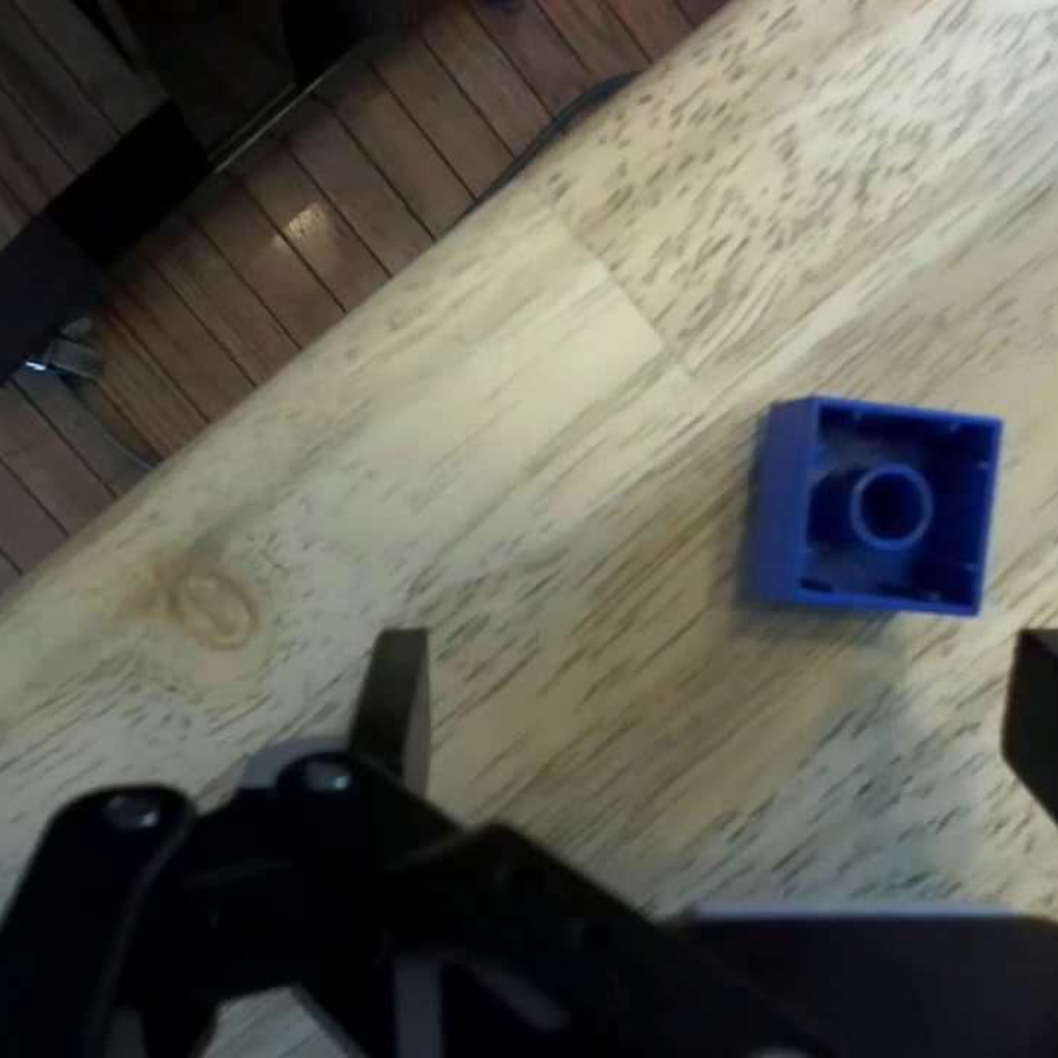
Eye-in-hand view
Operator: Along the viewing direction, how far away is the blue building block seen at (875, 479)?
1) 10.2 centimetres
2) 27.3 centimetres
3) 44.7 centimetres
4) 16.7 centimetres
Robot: 4)
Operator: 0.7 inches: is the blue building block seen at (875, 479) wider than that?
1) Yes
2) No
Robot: 1)
